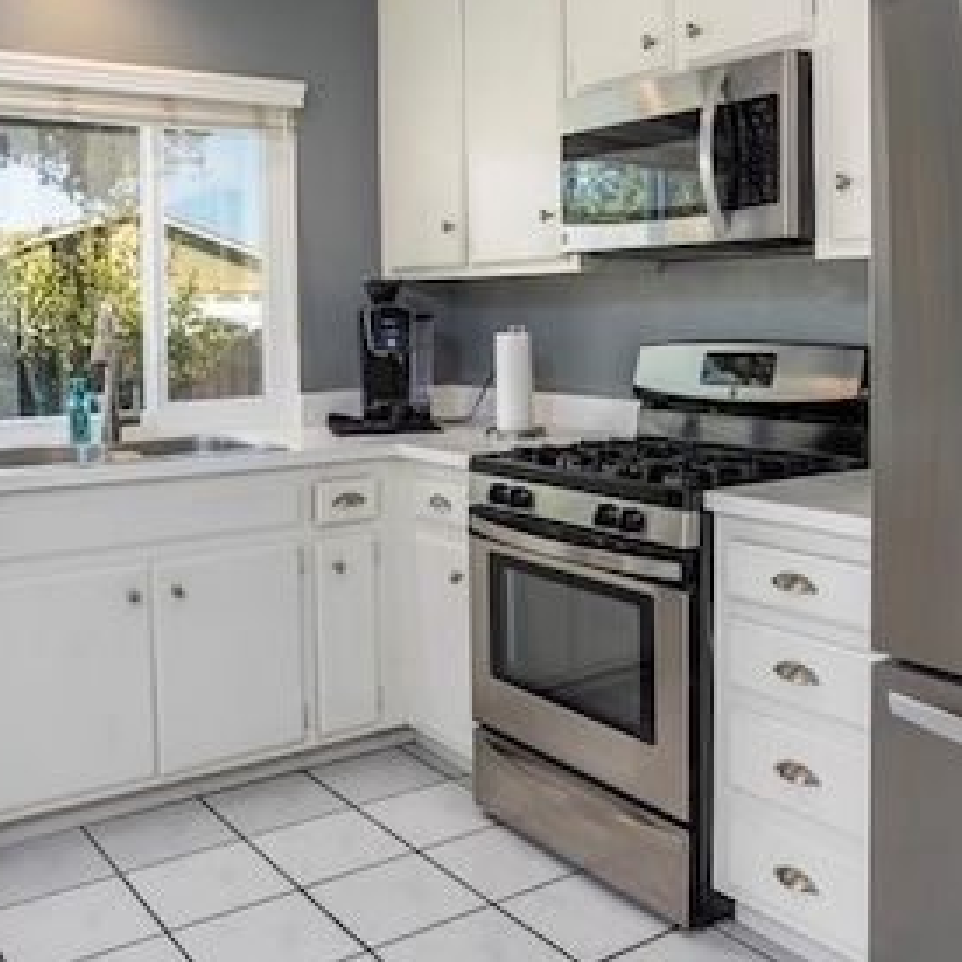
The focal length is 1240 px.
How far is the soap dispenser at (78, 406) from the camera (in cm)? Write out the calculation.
Edges: (80, 373), (79, 448)
Real size ≈ 20.5 cm
Size in the image = sqrt((80 - 79)^2 + (448 - 373)^2) = 75 px
Distance = focal length * real size / size in the image = 1240 * 20.5 / 75 = 338.9 cm
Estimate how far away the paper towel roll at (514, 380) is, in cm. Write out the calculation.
Edges: (513, 326), (515, 436)
Real size ≈ 31.1 cm
Size in the image = sqrt((515 - 513)^2 + (436 - 326)^2) = 110 px
Distance = focal length * real size / size in the image = 1240 * 31.1 / 110 = 350.6 cm
